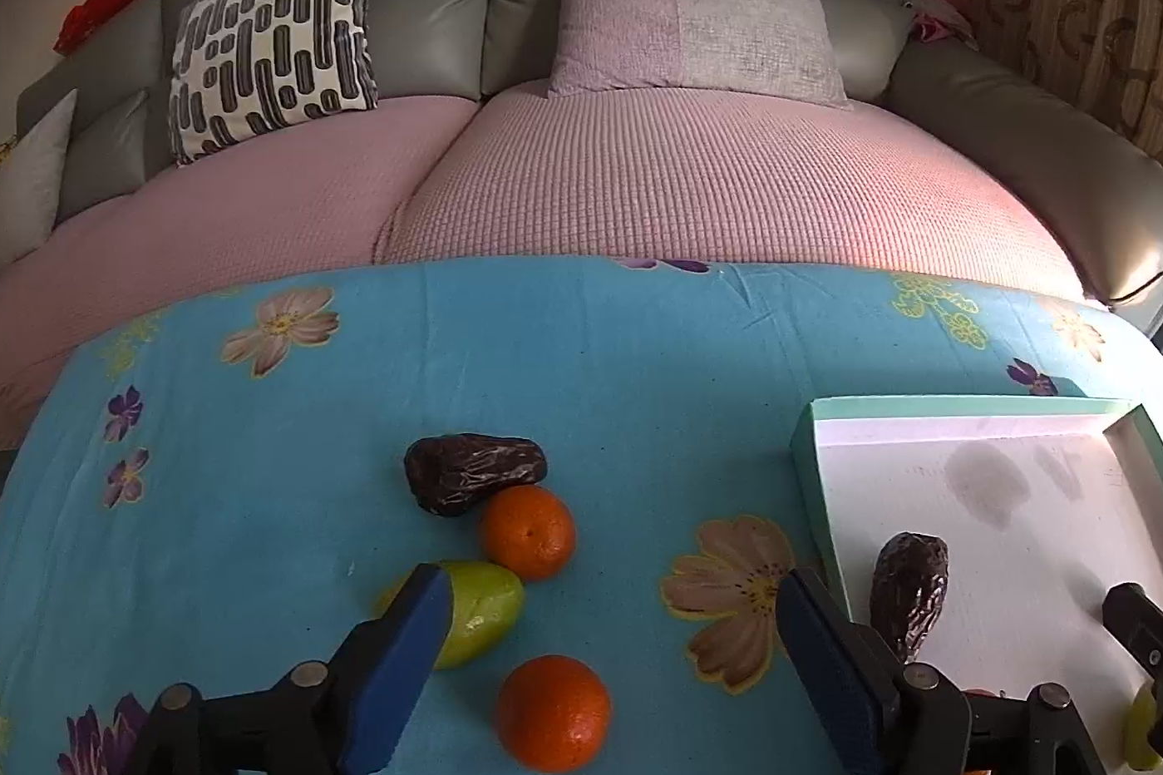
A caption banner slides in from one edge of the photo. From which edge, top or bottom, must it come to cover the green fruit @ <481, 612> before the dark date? bottom
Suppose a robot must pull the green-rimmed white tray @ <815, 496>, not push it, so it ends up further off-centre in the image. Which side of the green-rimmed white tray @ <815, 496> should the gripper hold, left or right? right
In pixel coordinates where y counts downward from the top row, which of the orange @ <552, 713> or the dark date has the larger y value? the orange
